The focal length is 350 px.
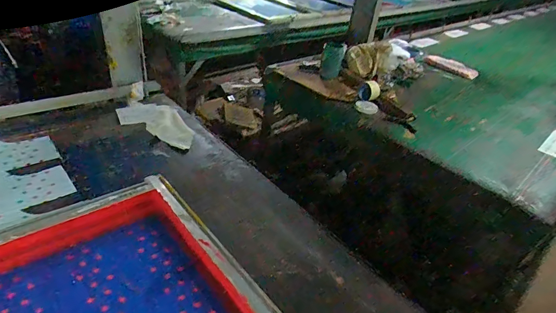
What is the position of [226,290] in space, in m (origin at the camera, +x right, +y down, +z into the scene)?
(-0.093, 0.244, 0.639)

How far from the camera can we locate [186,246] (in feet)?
2.348

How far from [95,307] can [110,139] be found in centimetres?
56.9

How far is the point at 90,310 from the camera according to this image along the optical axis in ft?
1.942

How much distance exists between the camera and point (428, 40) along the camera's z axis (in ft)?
8.089

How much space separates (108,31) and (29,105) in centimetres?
36.8

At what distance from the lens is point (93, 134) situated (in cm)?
105.9

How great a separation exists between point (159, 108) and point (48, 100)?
36.2 cm

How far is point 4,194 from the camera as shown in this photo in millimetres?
806

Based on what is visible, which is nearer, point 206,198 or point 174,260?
point 174,260

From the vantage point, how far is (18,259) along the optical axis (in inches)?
25.48

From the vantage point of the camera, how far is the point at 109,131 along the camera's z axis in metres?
1.073

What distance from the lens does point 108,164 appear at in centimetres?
94.4

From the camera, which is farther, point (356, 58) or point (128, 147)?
point (356, 58)

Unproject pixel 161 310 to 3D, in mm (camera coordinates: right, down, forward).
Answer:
(-202, 268, 611)

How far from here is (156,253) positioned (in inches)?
27.66

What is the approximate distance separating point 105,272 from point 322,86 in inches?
50.97

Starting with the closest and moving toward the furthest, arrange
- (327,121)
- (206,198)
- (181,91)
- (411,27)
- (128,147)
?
1. (206,198)
2. (128,147)
3. (327,121)
4. (181,91)
5. (411,27)

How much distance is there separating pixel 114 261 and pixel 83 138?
0.508 m

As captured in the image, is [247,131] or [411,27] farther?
[247,131]

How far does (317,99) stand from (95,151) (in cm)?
95.3

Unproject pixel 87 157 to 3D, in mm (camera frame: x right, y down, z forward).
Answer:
(-520, 4, 957)

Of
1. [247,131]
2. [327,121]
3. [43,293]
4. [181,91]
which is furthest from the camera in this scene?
[247,131]
